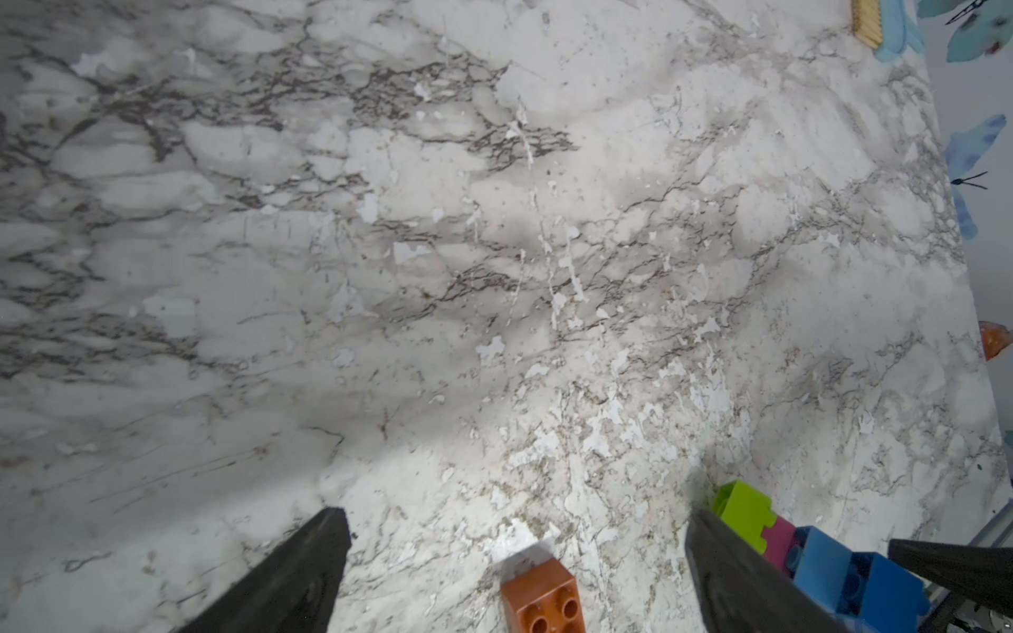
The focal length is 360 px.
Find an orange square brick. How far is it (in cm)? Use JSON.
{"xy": [540, 594], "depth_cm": 16.1}
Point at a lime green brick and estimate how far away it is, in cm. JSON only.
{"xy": [740, 506], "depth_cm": 19.9}
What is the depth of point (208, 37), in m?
0.14
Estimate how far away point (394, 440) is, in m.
0.16
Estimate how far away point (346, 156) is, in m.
0.16
